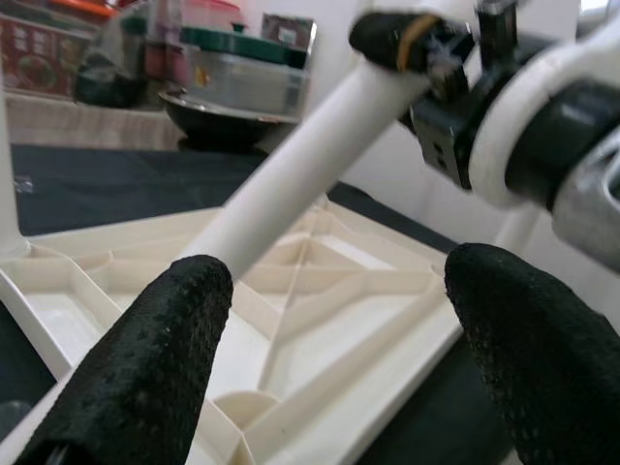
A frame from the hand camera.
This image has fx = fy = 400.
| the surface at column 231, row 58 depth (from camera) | 1010 millimetres. |
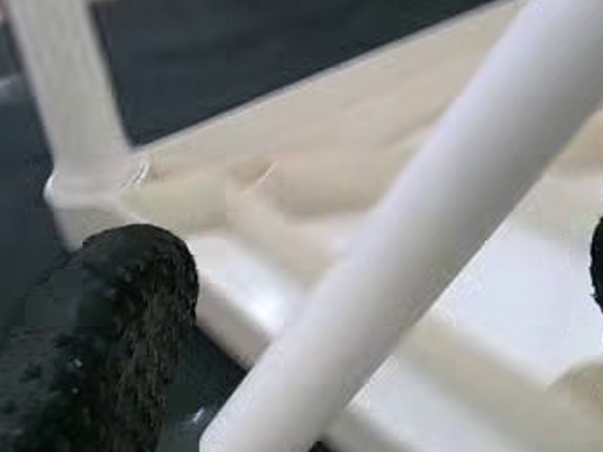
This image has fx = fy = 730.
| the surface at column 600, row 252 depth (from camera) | 99 millimetres. |
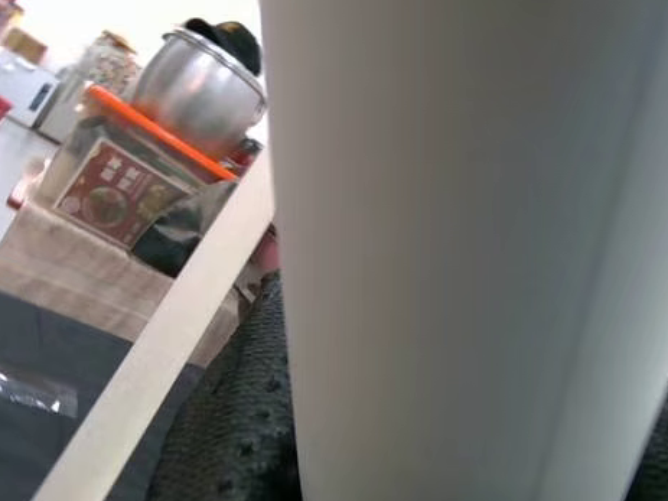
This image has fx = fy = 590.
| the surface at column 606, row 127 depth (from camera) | 48 millimetres. |
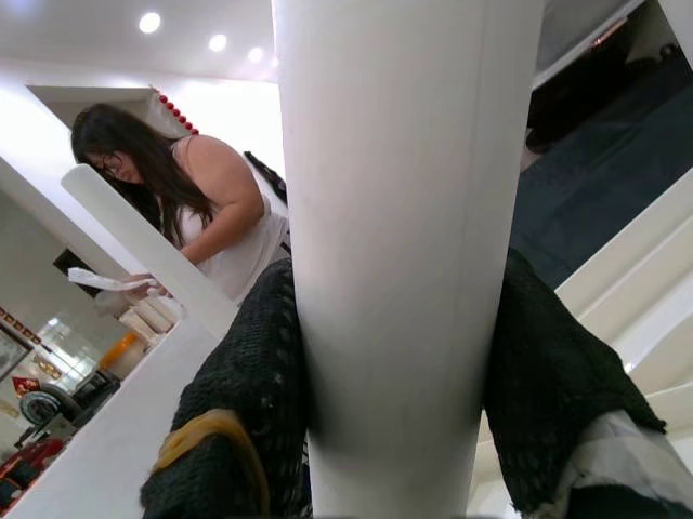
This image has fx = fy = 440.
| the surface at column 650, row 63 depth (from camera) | 872 millimetres. |
